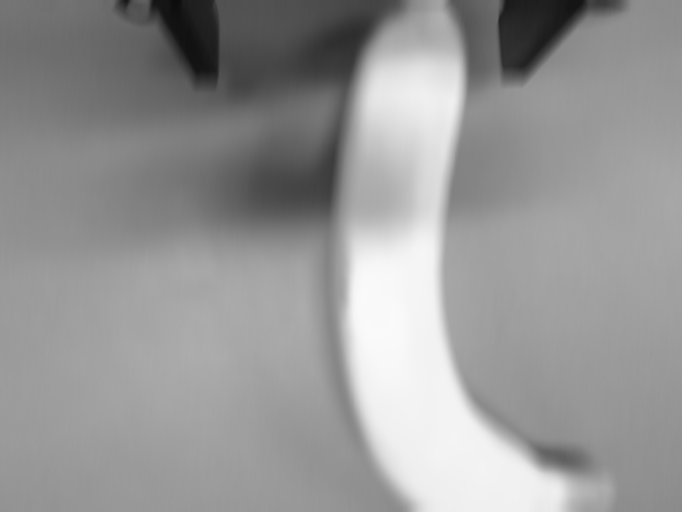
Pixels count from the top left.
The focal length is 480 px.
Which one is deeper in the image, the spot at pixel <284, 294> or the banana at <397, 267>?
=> That's the spot at pixel <284, 294>.
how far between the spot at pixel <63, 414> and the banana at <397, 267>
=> Looks like 127 millimeters.
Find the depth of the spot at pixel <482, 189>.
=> Roughly 182 millimeters.
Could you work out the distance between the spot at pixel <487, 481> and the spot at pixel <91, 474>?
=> Around 135 millimeters, point to point.
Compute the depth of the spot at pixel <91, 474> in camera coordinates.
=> 165 millimeters or so.
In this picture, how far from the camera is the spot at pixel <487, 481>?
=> 155 millimeters or so.
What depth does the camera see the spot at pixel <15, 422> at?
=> It's roughly 162 millimeters from the lens.
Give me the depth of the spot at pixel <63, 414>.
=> Estimated at 164 millimeters.
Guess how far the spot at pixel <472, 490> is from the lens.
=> Close to 153 millimeters.
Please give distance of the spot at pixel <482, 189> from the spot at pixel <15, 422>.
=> Best guess: 187 millimeters.
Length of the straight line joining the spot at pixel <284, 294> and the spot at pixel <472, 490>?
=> Straight line: 89 millimeters.
